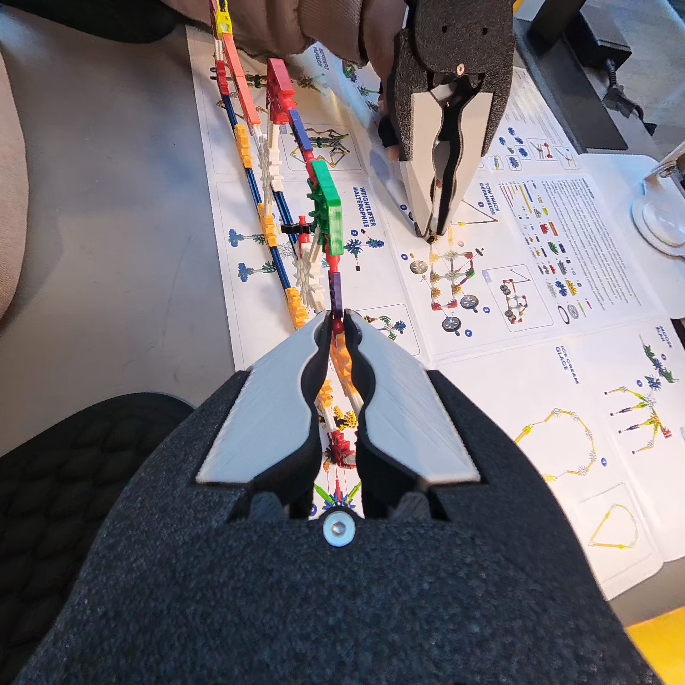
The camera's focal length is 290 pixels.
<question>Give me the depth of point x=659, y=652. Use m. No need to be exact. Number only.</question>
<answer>0.17</answer>
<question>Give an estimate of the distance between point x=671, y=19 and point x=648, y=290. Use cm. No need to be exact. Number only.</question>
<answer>431</answer>
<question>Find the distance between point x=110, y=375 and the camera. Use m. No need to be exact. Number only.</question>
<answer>0.18</answer>
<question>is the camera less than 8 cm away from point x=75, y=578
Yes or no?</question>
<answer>No.</answer>
